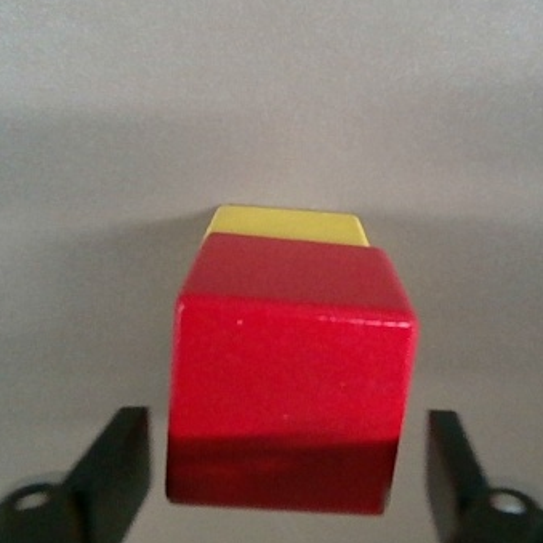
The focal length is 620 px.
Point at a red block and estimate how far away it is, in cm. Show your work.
Location: (295, 330)
Edges: (173, 365), (407, 384)
Apparent size = √((407 - 173)² + (384 - 365)²) = 235 px
Physical size ≈ 5.0 cm
Distance from the camera = focal length · physical size / apparent size = 620 · 5.0 / 235 = 13.2 cm
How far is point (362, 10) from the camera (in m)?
0.206
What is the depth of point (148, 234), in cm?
22.3
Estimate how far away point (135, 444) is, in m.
0.144
